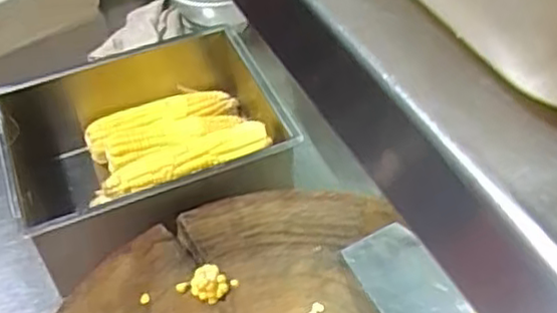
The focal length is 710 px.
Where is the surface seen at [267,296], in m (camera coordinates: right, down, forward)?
(-0.010, 0.128, 0.650)

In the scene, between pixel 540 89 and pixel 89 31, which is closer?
pixel 540 89

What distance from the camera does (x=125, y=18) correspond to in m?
1.075

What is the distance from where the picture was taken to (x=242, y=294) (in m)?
0.652

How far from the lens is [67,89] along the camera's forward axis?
853 mm

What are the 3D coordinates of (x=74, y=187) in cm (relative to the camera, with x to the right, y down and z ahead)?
(-26.0, 3.9, 90.7)

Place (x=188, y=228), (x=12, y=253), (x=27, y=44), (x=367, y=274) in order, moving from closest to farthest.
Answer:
(x=367, y=274), (x=188, y=228), (x=12, y=253), (x=27, y=44)

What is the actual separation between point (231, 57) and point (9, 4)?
36.2 centimetres

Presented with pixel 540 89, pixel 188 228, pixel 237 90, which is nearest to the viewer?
pixel 540 89

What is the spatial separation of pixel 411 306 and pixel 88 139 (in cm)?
46.3

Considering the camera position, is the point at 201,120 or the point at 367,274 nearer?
the point at 367,274

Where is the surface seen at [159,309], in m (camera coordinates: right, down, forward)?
(-0.108, 0.138, 0.641)

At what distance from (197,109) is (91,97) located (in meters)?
0.129

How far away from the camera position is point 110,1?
3.678 feet

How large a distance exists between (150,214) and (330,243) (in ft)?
0.594

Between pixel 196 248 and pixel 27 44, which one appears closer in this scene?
pixel 196 248

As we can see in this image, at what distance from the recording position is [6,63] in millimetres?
1125

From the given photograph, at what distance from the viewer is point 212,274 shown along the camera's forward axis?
0.653 metres

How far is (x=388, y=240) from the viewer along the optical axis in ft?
2.241

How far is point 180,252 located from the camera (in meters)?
0.685

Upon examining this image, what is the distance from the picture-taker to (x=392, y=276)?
64.4cm

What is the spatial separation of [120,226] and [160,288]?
0.284ft

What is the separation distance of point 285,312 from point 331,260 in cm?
7.0
